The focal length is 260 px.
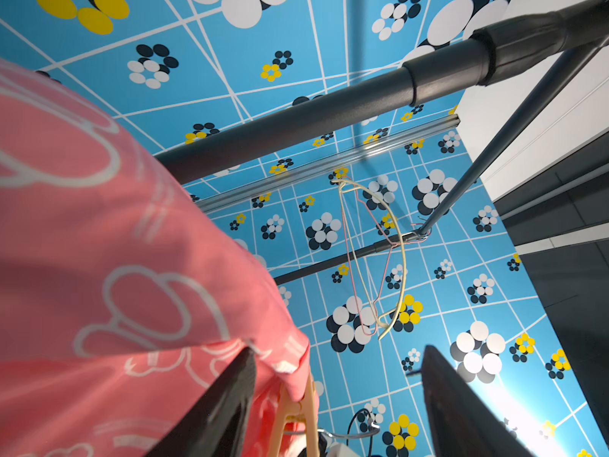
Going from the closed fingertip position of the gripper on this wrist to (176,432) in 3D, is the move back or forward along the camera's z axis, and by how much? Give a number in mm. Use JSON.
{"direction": "back", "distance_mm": 32}

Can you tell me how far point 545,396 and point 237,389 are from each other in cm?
85.2

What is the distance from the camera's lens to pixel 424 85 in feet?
0.482

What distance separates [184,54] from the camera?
0.414 metres

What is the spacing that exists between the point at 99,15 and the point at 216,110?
0.206m

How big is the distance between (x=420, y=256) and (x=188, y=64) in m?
0.690

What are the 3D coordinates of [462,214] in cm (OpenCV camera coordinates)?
(47.6, -3.8, 71.7)

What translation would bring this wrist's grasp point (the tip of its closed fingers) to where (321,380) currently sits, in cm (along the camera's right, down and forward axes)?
(4.1, 34.6, 62.8)

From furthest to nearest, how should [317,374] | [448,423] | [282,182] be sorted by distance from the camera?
[282,182]
[317,374]
[448,423]

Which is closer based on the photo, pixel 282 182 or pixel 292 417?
pixel 292 417

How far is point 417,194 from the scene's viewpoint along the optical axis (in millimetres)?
768

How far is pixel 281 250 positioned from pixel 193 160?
668mm

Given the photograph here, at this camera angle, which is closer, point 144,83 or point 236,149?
point 236,149

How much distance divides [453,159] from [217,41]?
0.714 metres

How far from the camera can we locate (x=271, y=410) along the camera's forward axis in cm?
18.7

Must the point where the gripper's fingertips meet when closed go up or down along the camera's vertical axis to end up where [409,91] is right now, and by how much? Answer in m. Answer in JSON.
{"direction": "up", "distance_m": 0.126}

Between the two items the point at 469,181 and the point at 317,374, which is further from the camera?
the point at 317,374

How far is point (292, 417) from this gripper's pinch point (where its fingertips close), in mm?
115

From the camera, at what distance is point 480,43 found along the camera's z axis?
14.0 centimetres

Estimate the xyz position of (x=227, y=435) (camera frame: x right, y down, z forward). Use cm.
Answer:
(-2.3, 5.9, 8.5)

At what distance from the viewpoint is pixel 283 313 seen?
0.474 feet

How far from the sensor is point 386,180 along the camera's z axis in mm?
800

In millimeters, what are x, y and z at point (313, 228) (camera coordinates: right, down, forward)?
(36, -3, 822)

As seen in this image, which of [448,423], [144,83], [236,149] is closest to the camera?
[448,423]

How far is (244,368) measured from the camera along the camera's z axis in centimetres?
9.0

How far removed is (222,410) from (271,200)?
817 mm

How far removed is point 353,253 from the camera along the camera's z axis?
0.690 meters
